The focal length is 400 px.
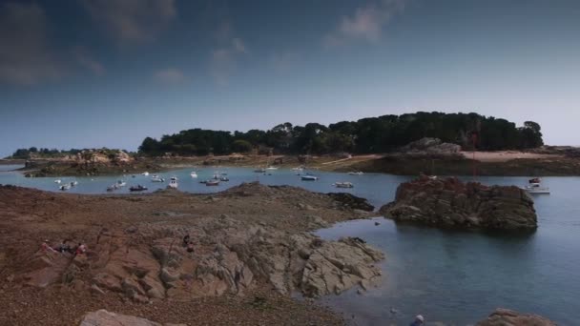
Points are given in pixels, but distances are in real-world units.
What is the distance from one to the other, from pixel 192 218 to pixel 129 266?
14478 millimetres

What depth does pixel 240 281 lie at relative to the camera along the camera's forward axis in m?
26.5

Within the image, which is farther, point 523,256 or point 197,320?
point 523,256

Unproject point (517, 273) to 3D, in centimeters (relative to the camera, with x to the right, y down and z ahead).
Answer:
(1857, 899, 3294)

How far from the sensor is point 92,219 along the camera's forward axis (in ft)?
114

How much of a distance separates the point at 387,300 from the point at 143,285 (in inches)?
593

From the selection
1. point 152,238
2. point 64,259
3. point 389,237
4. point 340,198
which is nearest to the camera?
point 64,259

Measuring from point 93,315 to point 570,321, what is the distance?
25.6m

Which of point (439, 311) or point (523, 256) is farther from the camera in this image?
point (523, 256)

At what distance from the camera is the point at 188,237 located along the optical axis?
28812mm

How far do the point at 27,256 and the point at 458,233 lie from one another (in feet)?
141

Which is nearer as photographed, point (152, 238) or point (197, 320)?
point (197, 320)

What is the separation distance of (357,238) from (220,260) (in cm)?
1637

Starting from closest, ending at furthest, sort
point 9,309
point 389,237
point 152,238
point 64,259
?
1. point 9,309
2. point 64,259
3. point 152,238
4. point 389,237

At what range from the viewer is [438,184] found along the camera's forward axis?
189 feet

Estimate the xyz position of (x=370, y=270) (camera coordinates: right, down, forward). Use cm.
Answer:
(621, 827, 3109)

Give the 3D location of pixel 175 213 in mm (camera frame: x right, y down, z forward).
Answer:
(-12506, 5553, 43906)

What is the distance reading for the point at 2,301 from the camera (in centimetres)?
1894

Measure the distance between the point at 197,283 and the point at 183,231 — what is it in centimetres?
719

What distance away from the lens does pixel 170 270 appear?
24609mm

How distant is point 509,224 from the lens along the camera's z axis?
50.2m

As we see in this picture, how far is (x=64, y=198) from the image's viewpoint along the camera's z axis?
46562 millimetres

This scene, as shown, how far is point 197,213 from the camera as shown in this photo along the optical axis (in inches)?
1859
